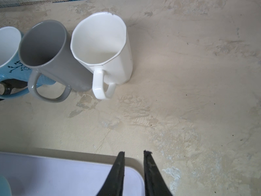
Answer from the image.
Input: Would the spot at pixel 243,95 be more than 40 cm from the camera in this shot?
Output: no
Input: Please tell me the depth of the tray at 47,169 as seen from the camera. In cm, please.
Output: Approximately 23.5 cm.
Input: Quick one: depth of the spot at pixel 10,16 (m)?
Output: Roughly 0.389 m from the viewpoint.
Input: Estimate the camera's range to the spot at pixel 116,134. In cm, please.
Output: About 23.1 cm.
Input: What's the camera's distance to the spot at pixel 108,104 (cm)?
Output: 25.0 cm or so.
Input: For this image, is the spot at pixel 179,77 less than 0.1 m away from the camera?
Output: no
